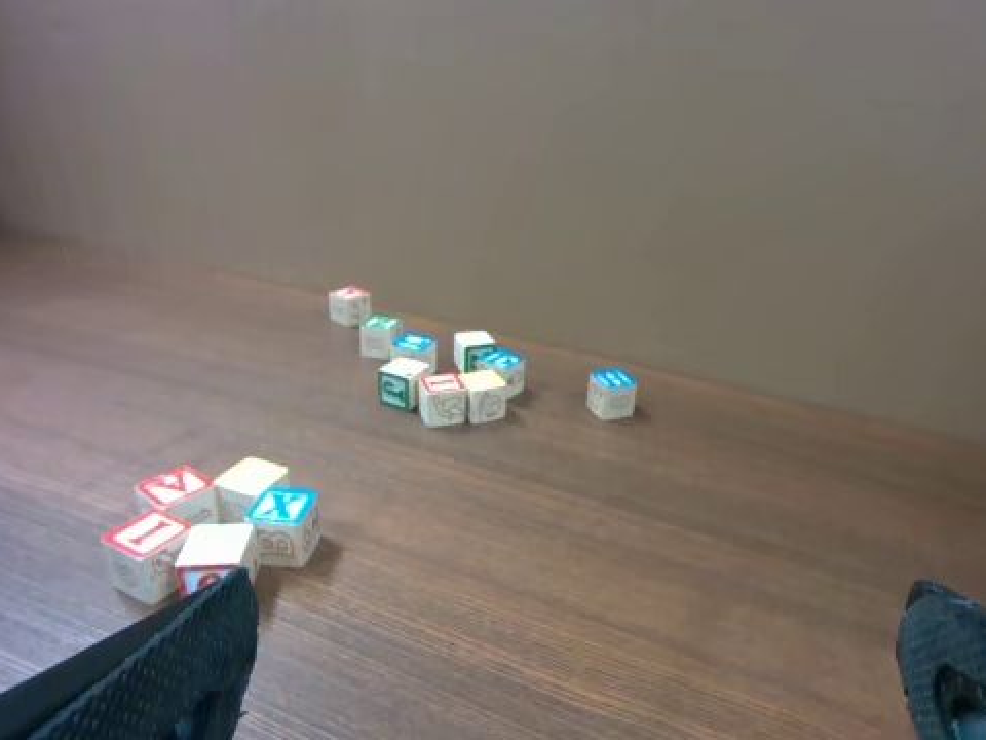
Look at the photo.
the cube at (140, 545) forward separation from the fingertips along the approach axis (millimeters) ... 180
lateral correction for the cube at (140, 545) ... left
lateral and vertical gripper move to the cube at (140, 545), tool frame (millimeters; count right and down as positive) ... (-212, 139)
